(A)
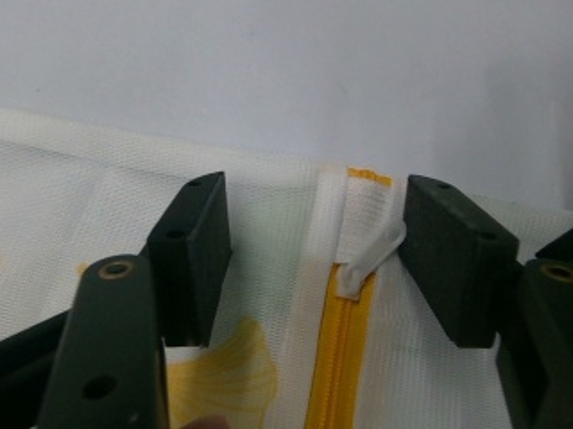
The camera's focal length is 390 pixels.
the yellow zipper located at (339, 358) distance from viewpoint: 9.7 cm
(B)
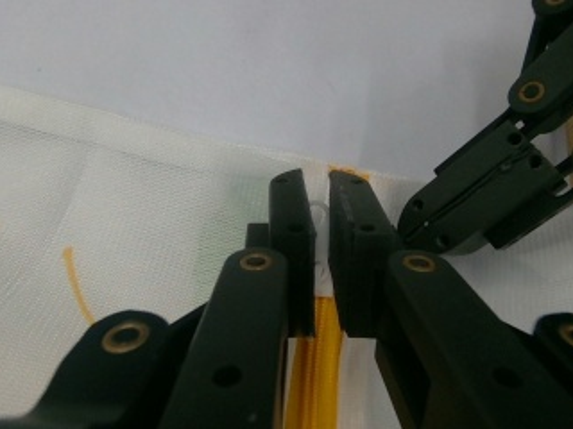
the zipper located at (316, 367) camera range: 10.0 cm
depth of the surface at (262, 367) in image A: 9.6 cm
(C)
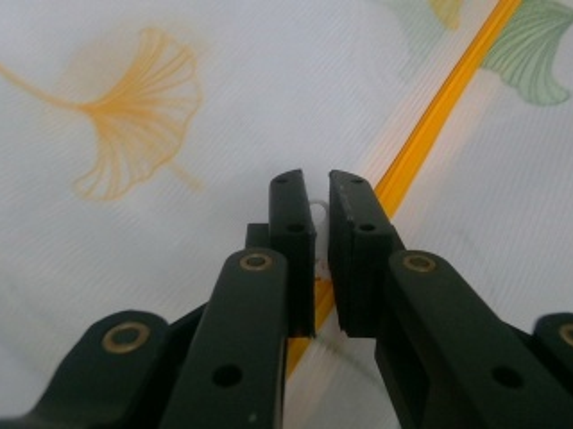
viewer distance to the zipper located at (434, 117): 13.3 cm
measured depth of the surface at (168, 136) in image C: 12.6 cm
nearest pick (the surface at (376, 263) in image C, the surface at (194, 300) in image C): the surface at (376, 263) in image C
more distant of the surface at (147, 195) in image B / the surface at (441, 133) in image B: the surface at (441, 133) in image B
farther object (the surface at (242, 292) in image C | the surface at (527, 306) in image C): the surface at (527, 306) in image C
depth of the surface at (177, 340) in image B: 6.3 cm
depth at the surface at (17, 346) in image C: 10.5 cm
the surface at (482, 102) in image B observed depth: 14.2 cm
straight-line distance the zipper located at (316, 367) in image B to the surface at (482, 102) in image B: 11.2 cm
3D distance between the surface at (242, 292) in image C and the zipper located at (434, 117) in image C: 10.1 cm
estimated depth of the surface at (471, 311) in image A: 7.4 cm
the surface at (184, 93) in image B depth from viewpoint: 12.9 cm
